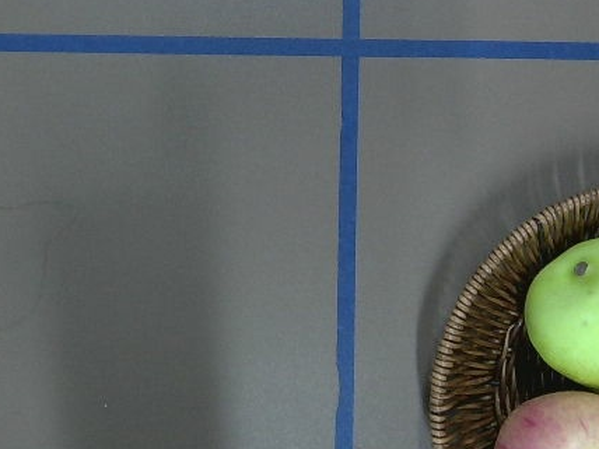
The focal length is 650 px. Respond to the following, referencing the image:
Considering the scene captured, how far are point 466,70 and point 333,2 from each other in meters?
0.085

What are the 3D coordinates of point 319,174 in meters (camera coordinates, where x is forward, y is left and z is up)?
(0.365, -0.012, 0.029)

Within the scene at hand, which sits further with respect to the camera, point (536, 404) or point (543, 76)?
point (543, 76)

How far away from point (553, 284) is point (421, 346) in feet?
0.271

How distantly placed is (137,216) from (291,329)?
0.108 meters

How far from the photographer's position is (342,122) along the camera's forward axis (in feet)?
1.195

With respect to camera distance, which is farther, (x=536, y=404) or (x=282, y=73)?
(x=282, y=73)

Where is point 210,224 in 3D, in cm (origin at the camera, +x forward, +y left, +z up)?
(36.6, 5.0, 0.0)

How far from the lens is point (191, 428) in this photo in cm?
37.0

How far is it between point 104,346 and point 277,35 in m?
0.201

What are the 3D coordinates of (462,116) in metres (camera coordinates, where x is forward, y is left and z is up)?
(0.365, -0.093, 0.061)

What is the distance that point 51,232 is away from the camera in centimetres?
36.4

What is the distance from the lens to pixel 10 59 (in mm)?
359

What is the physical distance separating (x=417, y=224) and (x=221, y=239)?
0.111 m

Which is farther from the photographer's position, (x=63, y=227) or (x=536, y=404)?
(x=63, y=227)

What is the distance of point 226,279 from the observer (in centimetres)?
36.7

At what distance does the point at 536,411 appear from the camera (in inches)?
12.51

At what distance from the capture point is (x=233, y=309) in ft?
1.207

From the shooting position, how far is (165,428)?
1.215 ft

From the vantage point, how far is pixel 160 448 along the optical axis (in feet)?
1.216

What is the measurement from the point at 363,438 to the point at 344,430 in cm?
1.1
